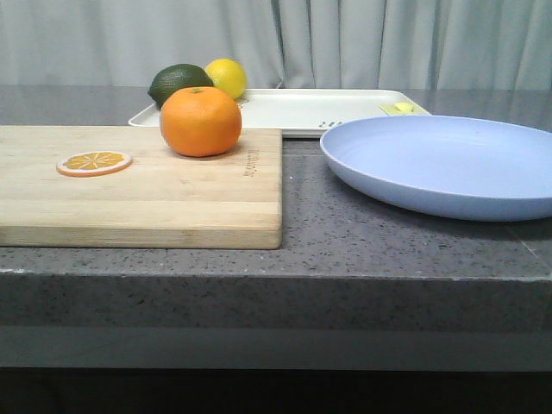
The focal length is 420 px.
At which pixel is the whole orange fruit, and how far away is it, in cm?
(196, 122), 35.6 cm
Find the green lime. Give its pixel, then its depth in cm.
(171, 78), 58.5 cm
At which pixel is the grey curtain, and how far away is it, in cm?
(44, 43), 80.4 cm
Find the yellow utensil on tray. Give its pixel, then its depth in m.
(399, 108), 0.604 m
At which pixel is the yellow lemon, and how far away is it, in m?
(227, 75), 0.641 m
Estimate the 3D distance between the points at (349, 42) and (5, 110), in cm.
70.6
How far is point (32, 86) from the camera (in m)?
0.840
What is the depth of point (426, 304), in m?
0.250
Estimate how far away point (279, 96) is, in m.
0.719
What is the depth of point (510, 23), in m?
0.822
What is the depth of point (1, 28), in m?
0.819
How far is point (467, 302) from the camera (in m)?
0.248
